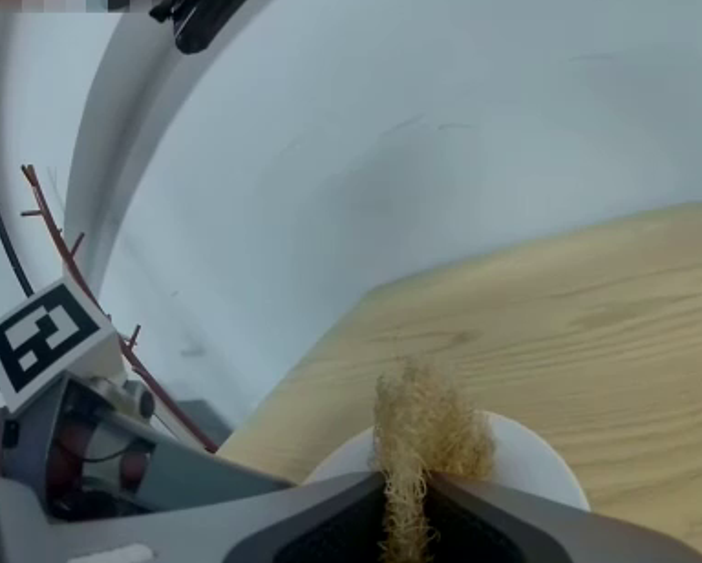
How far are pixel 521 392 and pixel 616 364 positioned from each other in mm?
59

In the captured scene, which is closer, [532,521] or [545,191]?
[532,521]

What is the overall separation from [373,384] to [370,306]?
8.81 inches

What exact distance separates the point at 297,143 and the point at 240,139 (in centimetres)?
14.2

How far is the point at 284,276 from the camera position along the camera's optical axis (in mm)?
633

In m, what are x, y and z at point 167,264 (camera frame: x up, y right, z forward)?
(0.074, -0.597, 0.864)

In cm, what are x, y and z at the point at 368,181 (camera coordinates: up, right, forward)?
(16.5, 2.5, 45.9)

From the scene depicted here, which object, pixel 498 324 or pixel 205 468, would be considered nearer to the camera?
pixel 205 468

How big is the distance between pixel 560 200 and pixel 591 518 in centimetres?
41.0

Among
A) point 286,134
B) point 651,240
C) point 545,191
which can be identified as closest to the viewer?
point 651,240

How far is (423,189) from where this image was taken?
420mm

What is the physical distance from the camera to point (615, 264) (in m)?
0.190

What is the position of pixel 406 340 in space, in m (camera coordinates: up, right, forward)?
(-0.059, 0.055, 0.269)

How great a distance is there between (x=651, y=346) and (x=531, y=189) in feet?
1.005

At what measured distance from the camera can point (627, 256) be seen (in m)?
0.188

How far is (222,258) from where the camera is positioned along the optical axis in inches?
28.08

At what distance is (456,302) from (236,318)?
0.679m

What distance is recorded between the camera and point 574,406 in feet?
0.329

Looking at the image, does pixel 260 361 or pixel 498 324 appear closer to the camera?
pixel 498 324

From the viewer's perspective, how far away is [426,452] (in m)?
0.088

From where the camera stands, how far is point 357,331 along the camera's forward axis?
14.33 inches

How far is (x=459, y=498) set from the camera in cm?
6.1

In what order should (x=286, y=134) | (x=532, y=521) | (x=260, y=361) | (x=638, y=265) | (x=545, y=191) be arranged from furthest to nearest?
(x=260, y=361)
(x=286, y=134)
(x=545, y=191)
(x=638, y=265)
(x=532, y=521)
